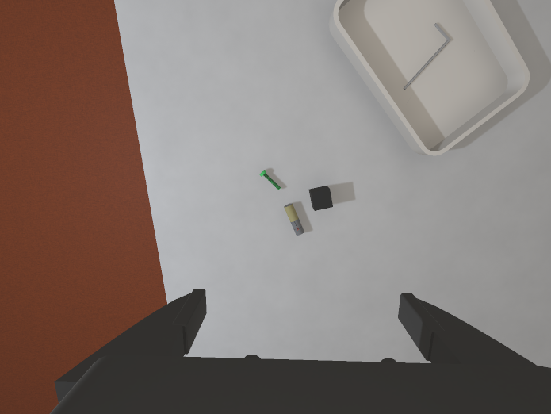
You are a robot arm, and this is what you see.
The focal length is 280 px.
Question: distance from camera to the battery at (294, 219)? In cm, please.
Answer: It's about 42.3cm away.

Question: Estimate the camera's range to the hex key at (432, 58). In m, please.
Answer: 0.375m.

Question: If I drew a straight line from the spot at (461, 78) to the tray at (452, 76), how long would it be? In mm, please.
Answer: Roughly 14mm in a straight line.

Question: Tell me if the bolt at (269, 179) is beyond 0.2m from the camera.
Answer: yes

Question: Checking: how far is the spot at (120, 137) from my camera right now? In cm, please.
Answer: 114.2cm or so.

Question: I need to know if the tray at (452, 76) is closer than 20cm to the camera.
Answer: no

